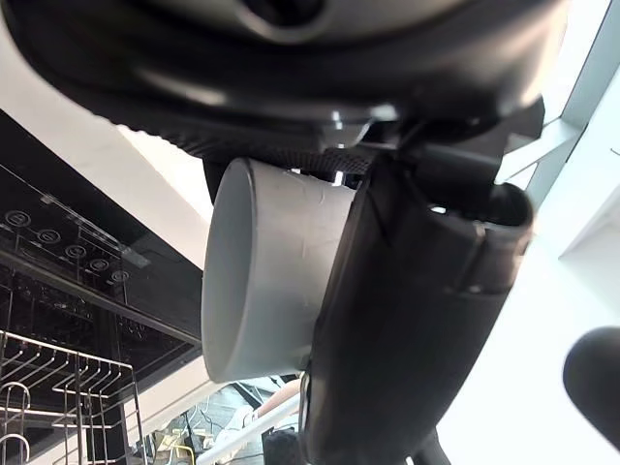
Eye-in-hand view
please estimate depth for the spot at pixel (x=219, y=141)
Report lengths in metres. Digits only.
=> 0.075
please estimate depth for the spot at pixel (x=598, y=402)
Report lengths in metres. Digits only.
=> 0.067
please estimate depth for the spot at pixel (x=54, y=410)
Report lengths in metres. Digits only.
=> 0.422
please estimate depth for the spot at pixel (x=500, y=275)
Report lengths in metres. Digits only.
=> 0.053
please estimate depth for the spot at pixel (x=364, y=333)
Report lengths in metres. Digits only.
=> 0.063
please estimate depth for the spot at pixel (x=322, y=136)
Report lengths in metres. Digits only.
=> 0.055
